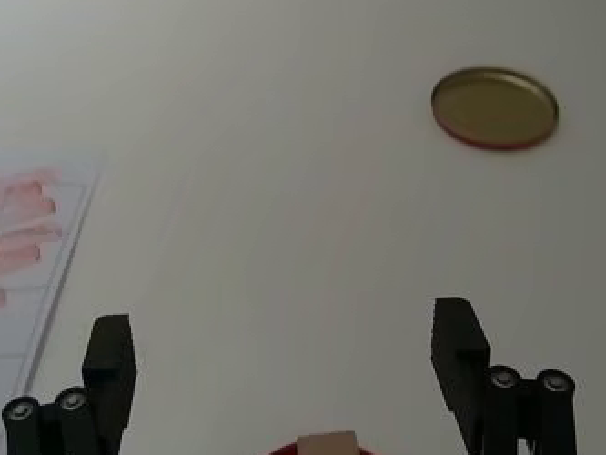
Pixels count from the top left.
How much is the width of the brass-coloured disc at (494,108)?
A grasp on the brass-coloured disc at (494,108) requires a jaw opening of about 70 millimeters.
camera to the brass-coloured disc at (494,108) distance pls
The distance from the camera to the brass-coloured disc at (494,108) is 400 millimeters.
